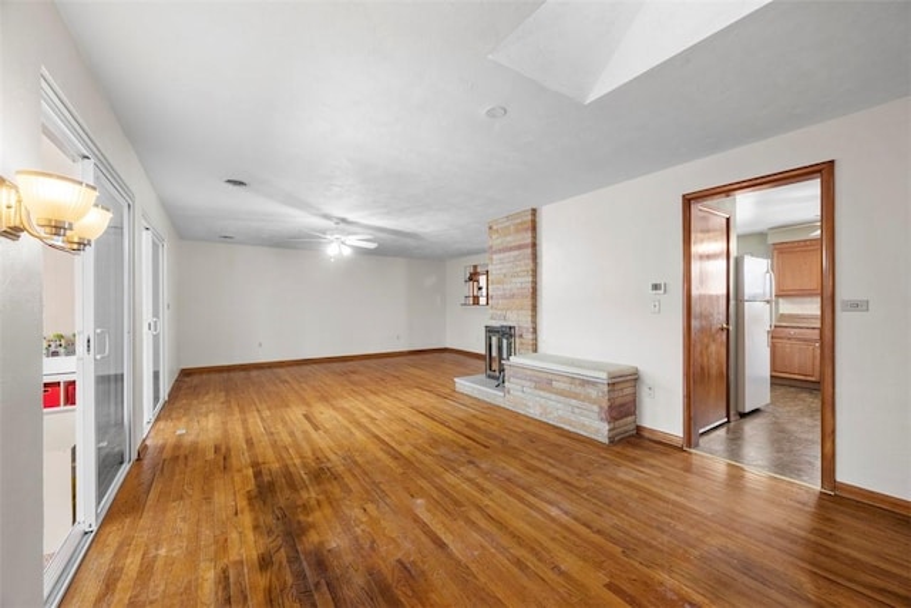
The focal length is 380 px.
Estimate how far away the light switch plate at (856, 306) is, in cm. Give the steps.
Edges: (840, 305), (869, 305)
Actual size ≈ 19.5 cm
Size in pixels = 869 − 840 = 29 px
Depth = focal length × actual size / size in pixels = 380 × 19.5 / 29 = 255.5 cm
